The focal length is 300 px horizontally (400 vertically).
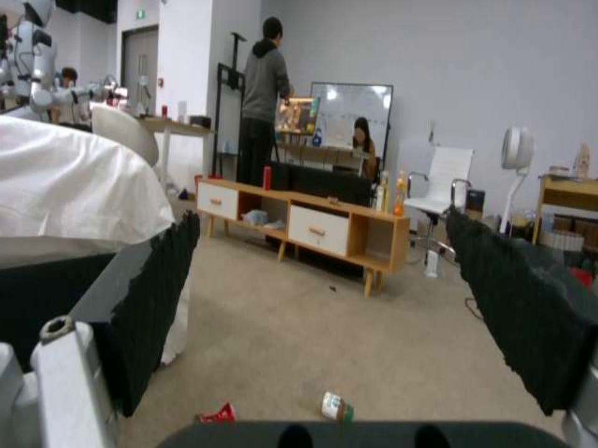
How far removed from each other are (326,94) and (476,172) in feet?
7.836

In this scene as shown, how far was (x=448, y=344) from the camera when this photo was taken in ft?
4.680

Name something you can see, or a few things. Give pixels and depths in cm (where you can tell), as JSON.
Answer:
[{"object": "bottle", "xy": [337, 407], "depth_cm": 85.6}, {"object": "can", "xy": [218, 413]}]

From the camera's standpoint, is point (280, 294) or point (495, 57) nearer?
point (280, 294)

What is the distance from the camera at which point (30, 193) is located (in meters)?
0.585

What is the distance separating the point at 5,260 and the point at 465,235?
2.547 ft

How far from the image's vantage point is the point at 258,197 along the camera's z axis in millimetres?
2372

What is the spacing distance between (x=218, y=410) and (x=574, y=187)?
3.584 meters

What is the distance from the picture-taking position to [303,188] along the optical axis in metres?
2.279

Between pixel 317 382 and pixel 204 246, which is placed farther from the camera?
pixel 204 246

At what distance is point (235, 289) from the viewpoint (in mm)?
1635

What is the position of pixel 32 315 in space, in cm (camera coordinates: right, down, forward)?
(-56.5, 14.7, 63.0)

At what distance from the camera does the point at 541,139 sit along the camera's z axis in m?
3.623

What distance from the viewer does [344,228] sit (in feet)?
6.117

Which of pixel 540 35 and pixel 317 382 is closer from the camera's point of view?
pixel 317 382

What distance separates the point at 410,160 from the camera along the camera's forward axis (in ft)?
14.587

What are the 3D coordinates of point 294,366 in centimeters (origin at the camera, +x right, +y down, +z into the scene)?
(-2.0, 39.3, 109.3)

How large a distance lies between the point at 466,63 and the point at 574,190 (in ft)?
5.987
